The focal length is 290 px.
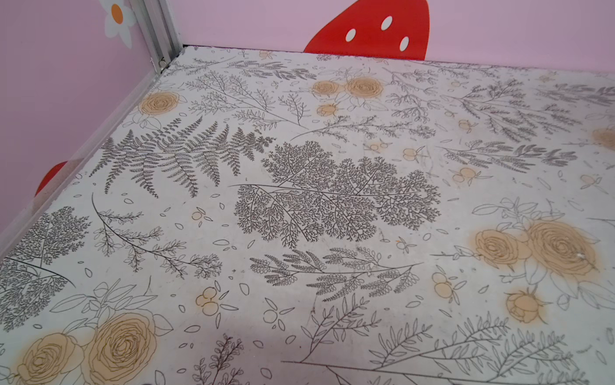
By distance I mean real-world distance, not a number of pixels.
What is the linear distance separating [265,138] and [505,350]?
0.733 ft

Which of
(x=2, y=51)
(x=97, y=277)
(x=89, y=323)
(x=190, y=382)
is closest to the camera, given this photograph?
(x=190, y=382)

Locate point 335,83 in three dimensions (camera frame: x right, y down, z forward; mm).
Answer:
(29, -106, 328)

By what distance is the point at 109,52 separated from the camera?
357mm

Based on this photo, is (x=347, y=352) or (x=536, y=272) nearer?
(x=347, y=352)

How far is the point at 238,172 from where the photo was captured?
0.243 metres

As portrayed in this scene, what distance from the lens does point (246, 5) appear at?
15.39 inches

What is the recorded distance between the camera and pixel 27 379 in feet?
0.481

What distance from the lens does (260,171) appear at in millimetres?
242

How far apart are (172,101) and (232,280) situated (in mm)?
220

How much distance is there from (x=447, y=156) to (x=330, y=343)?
171mm

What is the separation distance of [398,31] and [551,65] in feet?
0.582

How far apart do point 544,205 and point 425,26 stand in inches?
9.78

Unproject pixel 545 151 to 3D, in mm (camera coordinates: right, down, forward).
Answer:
(192, -30, 242)

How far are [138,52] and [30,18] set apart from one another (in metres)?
0.120

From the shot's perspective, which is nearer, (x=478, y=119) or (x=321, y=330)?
(x=321, y=330)

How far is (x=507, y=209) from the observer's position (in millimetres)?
206

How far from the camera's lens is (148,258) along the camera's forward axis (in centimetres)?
19.3

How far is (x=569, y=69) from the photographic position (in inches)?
13.86

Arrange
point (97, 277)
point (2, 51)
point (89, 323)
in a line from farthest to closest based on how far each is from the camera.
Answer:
point (2, 51) → point (97, 277) → point (89, 323)

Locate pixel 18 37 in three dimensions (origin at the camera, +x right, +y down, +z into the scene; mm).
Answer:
(-253, -125, 271)

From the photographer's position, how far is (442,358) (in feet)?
0.477

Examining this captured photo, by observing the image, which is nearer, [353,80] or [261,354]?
[261,354]
